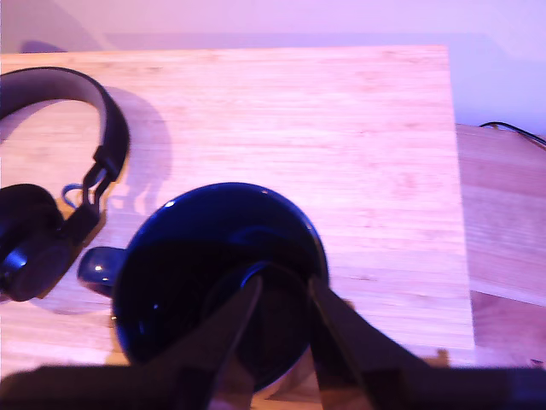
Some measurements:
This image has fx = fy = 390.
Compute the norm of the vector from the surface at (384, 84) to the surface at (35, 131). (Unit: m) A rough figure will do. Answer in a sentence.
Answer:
The actual distance between the surface at (384, 84) and the surface at (35, 131) is close to 0.28 m.
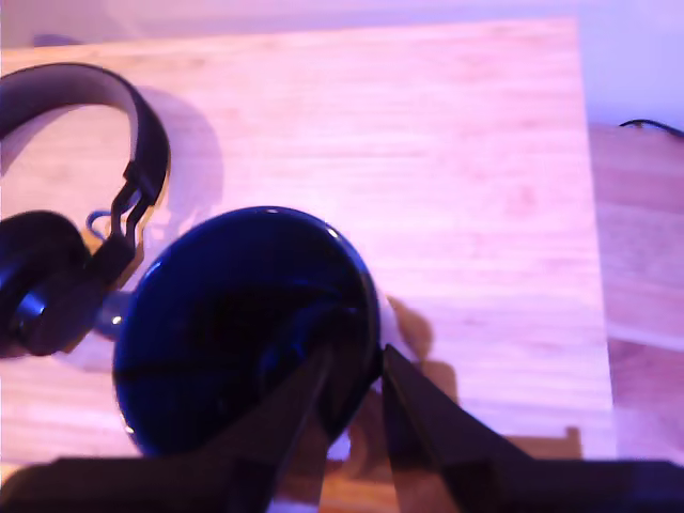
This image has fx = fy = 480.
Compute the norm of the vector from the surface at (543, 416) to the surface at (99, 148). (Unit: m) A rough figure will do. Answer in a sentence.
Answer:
The actual distance between the surface at (543, 416) and the surface at (99, 148) is close to 0.29 m.
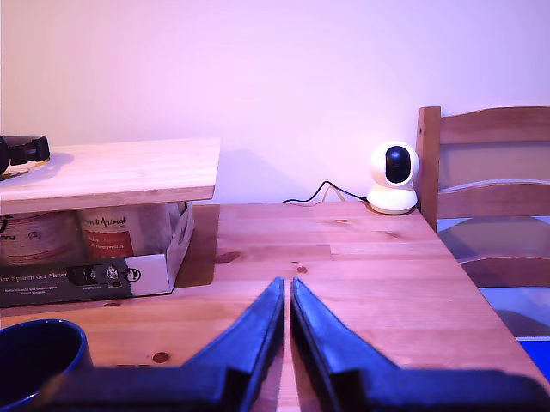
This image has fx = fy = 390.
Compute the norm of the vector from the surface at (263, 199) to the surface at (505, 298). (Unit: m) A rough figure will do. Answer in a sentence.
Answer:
The actual distance between the surface at (263, 199) and the surface at (505, 298) is close to 0.50 m.
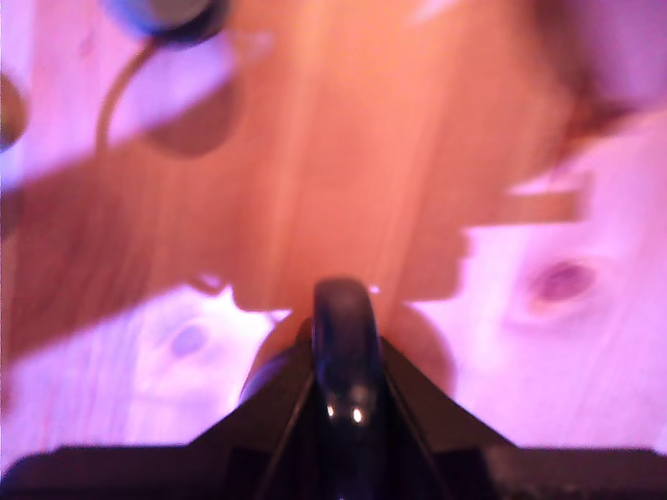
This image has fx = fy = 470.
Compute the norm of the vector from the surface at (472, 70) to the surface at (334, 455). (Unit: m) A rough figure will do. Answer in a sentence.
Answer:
The actual distance between the surface at (472, 70) and the surface at (334, 455) is close to 0.15 m.
